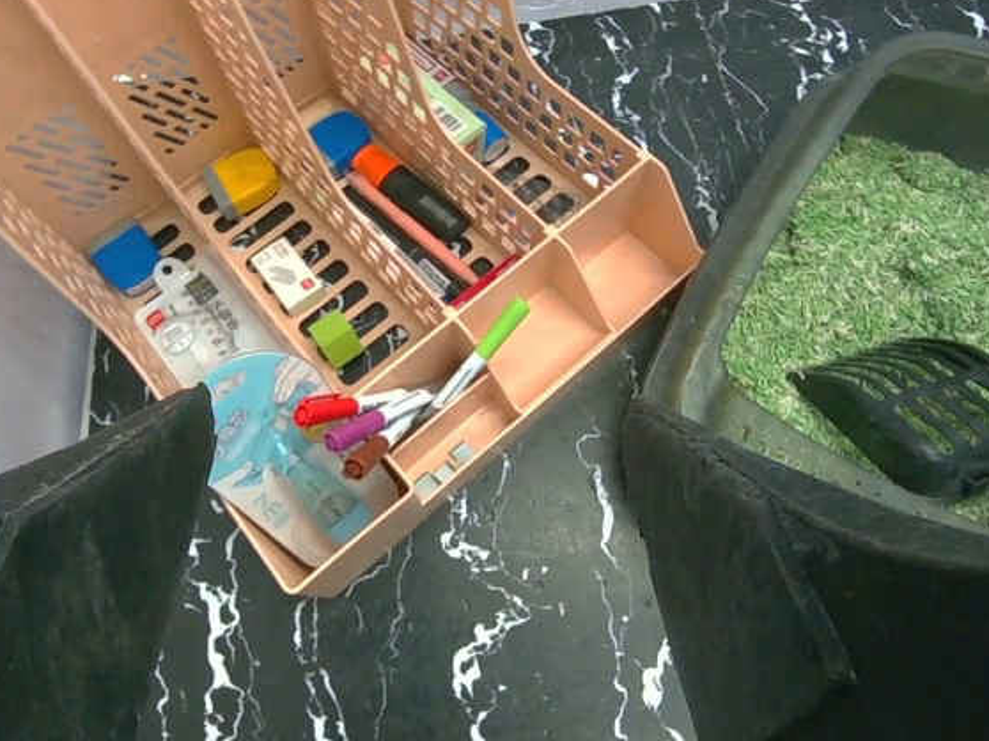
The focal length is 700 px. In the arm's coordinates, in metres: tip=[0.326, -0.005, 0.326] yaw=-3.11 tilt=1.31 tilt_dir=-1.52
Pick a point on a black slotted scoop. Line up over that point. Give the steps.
Black slotted scoop: pixel (913, 403)
Spot straight below the gripper: (457, 565)
Offset right in the image ≈ 0.253 m
Offset up in the image ≈ 0.073 m
Image right, in the arm's axes = (cos(yaw), sin(yaw)) = (cos(-3.11), sin(-3.11)) = (-1.000, -0.032)
Image up, in the arm's axes = (-sin(yaw), cos(yaw)) = (0.032, -1.000)
Move = offset right * image right + offset up * image up = 0.253 * (-1.000, -0.032) + 0.073 * (0.032, -1.000) = (-0.251, -0.081) m
Goal = tip + move = (0.326, -0.005) + (-0.251, -0.081) = (0.075, -0.086) m
Length of the move = sqrt((-0.251)^2 + (-0.081)^2) = 0.264 m
Lined up before the move (within 0.02 m)? 0.264 >= 0.02, so no
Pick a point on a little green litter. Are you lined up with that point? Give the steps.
Little green litter: pixel (885, 252)
Spot straight below the gripper: (457, 565)
Offset right in the image ≈ 0.285 m
Offset up in the image ≈ 0.186 m
Image right, in the arm's axes = (cos(yaw), sin(yaw)) = (cos(-3.11), sin(-3.11)) = (-1.000, -0.032)
Image up, in the arm's axes = (-sin(yaw), cos(yaw)) = (0.032, -1.000)
Move = offset right * image right + offset up * image up = 0.285 * (-1.000, -0.032) + 0.186 * (0.032, -1.000) = (-0.279, -0.195) m
Goal = tip + move = (0.326, -0.005) + (-0.279, -0.195) = (0.047, -0.200) m
Length of the move = sqrt((-0.279)^2 + (-0.195)^2) = 0.340 m
Lined up (within 0.02 m)? 0.340 >= 0.02, so no
